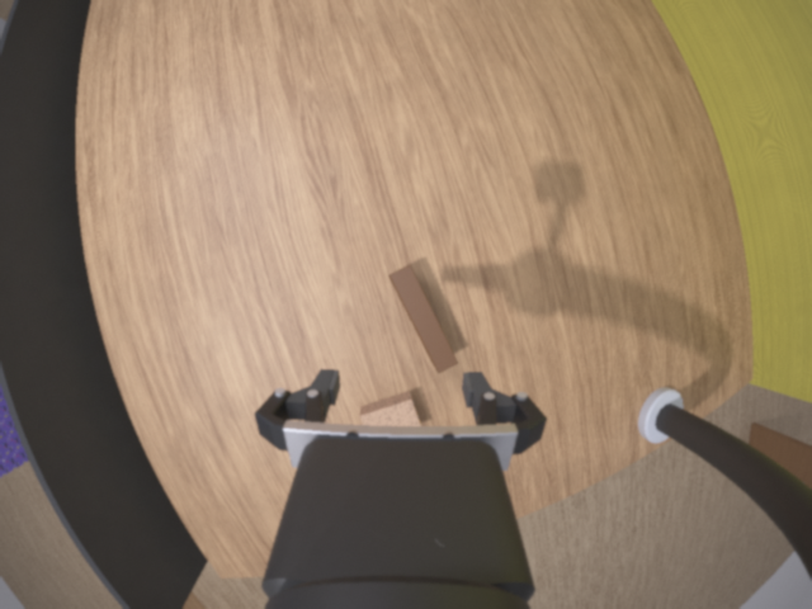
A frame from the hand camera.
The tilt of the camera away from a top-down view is 6 degrees.
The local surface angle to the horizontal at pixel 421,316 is 0 degrees.
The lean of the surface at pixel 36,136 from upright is 0 degrees.
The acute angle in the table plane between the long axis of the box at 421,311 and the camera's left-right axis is 63 degrees.
